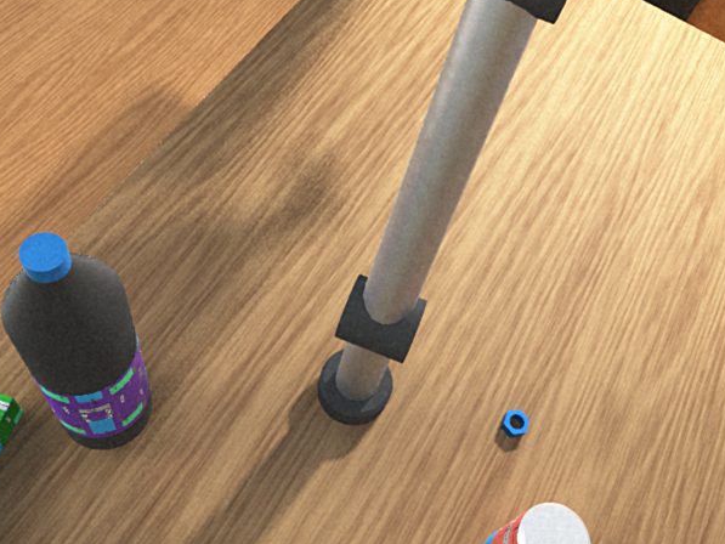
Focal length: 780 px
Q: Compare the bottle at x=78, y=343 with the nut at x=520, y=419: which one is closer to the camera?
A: the bottle
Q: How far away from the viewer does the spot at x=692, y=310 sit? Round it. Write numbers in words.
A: ninety-five centimetres
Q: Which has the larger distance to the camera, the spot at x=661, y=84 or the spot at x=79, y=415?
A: the spot at x=661, y=84
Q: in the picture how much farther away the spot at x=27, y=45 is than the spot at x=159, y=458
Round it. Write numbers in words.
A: one hundred fourteen centimetres
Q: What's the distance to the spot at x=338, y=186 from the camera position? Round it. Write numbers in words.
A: ninety-six centimetres
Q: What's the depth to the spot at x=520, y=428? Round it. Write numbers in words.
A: eighty-five centimetres
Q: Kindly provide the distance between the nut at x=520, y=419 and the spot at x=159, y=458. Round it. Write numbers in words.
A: thirty-eight centimetres
